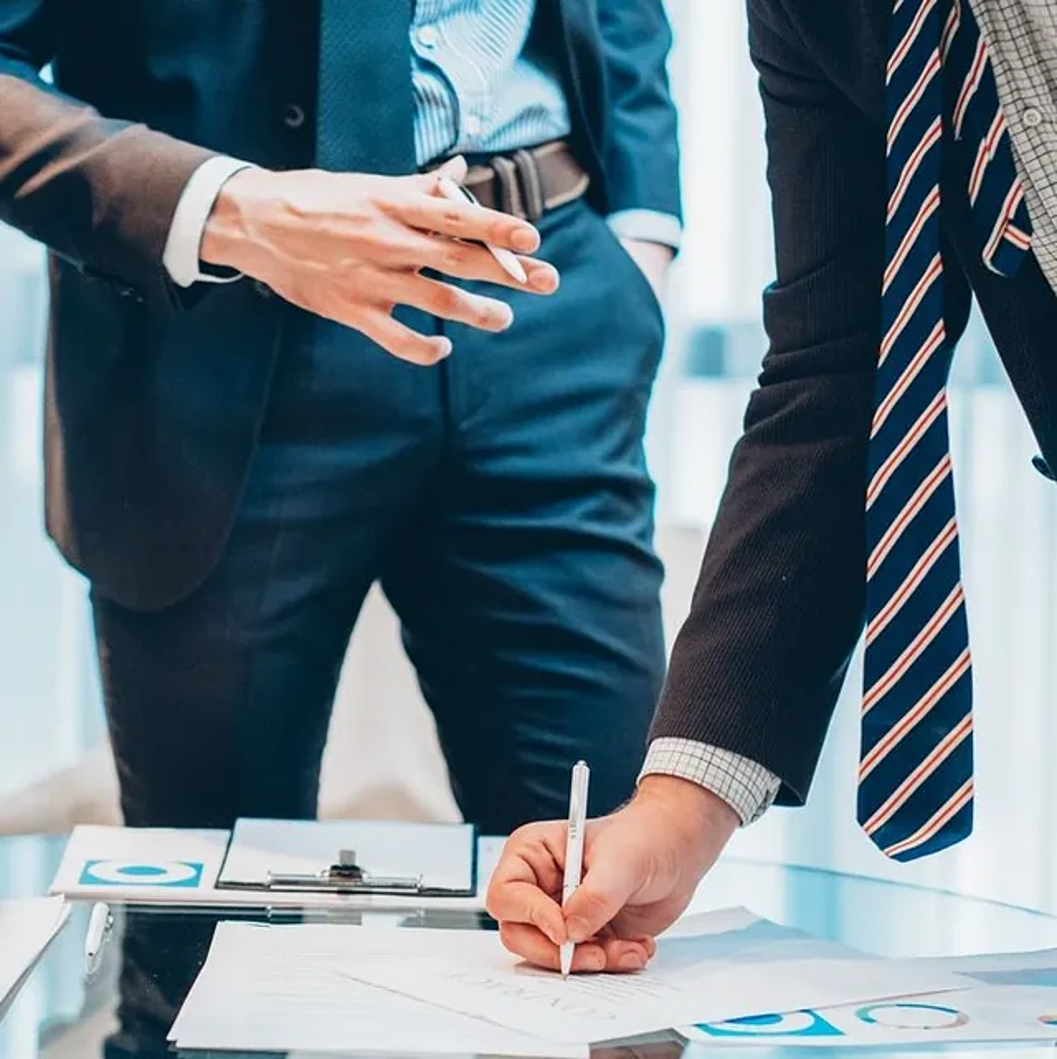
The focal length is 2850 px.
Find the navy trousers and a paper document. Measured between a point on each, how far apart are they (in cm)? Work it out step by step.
Navy trousers: at (450, 555), depth ≈ 248.5 cm
Paper document: at (641, 1000), depth ≈ 173.1 cm
Offset in the image plane ≈ 29.7 cm
Depth offset = 248.5 - 173.1 = 75.4 cm
Straight-line distance = √(offset in the image plane² + depth offset²) = √(29.7² + 75.4²) = 81.0 cm
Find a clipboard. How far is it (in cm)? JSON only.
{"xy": [349, 859], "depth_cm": 205.6}
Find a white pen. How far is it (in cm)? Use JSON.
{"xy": [573, 848], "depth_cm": 182.2}
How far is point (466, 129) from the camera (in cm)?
244.1
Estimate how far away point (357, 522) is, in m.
2.44
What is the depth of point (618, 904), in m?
1.79
